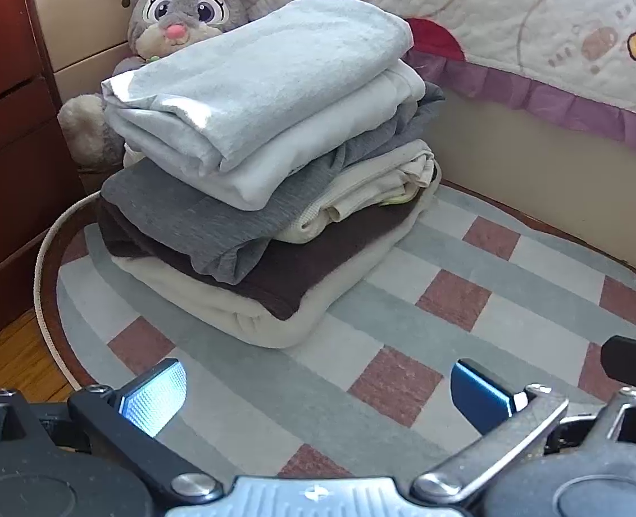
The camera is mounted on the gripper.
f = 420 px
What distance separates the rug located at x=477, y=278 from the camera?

48.0 cm

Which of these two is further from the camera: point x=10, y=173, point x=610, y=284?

point x=610, y=284

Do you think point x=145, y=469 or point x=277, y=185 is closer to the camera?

point x=145, y=469

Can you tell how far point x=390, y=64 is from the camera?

33.9 cm

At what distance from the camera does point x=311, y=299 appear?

38.4 cm

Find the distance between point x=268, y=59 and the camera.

29.9 cm

